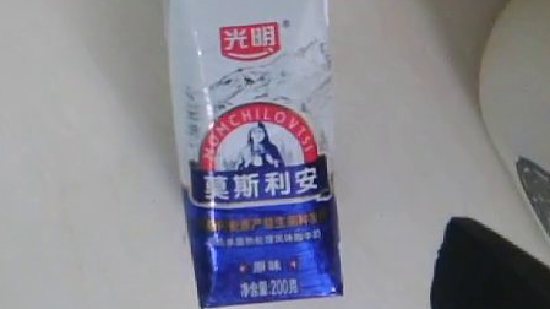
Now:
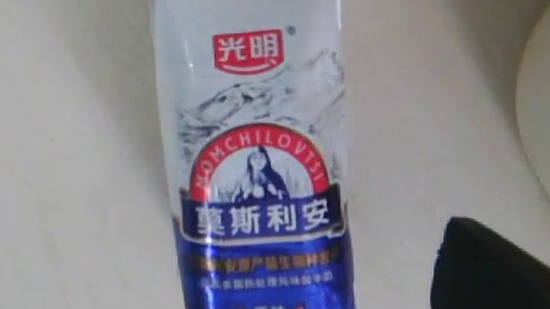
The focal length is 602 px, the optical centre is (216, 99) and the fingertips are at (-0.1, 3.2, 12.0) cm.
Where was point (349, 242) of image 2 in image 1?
[335, 206]
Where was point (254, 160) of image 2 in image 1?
[254, 134]
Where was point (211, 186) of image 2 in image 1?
[217, 157]
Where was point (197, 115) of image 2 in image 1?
[205, 96]
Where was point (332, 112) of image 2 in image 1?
[321, 94]
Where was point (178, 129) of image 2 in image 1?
[188, 109]
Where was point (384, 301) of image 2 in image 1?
[365, 268]
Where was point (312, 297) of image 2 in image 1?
[304, 252]
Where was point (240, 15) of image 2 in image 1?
[243, 10]
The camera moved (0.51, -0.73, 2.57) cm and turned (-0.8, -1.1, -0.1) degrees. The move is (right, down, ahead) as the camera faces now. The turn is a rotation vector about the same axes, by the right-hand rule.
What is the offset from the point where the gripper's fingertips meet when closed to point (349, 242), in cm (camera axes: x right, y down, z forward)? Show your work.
In image 1: (335, 206)
Lens distortion: small
With the camera's turn undone = (335, 206) rotated by (0.8, 1.1, 0.1) degrees = (347, 198)
Shift in y = 198 − 242 = -44 px
Pixels from centre = 198 − 99 = 99 px
Depth = (focal length × move down − pixels from centre × move ahead) ÷ shift = (602 × (-0.73) − 99 × 2.57) ÷ (-44) = (-439.46 − 254.43) ÷ (-44) = -693.89 ÷ (-44) = 15.8 cm
Right of the camera = (x − centre x) × depth ÷ focal length = (349 − 216) × 15.8 ÷ 602 = 3.5 cm
Down from the camera = (y − centre y) × depth ÷ focal length = (242 − 99) × 15.8 ÷ 602 = 3.8 cm
From the fingertips = (right, down, depth) − fingertips = (3.5, 3.8, 15.8) − (-0.1, 3.2, 12.0) = (3.6, 0.6, 3.8) cm
Is that point where the fingertips would close? no
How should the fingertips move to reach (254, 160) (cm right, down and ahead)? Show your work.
In image 1: (254, 134)
Lens distortion: small
With the camera's turn undone = (254, 134) rotated by (0.8, 1.1, 0.1) degrees = (266, 126)
Shift in y = 126 − 160 = -34 px
Pixels from centre = 126 − 99 = 27 px
Depth = (focal length × move down − pixels from centre × move ahead) ÷ shift = (602 × (-0.73) − 27 × 2.57) ÷ (-34) = (-439.46 − 69.39) ÷ (-34) = -508.85 ÷ (-34) = 15.0 cm
Right of the camera = (x − centre x) × depth ÷ focal length = (254 − 216) × 15.0 ÷ 602 = 0.9 cm
Down from the camera = (y − centre y) × depth ÷ focal length = (160 − 99) × 15.0 ÷ 602 = 1.5 cm
From the fingertips = (right, down, depth) − fingertips = (0.9, 1.5, 15.0) − (-0.1, 3.2, 12.0) = (1.0, -1.7, 3.0) cm
Is that point where the fingertips would close? no
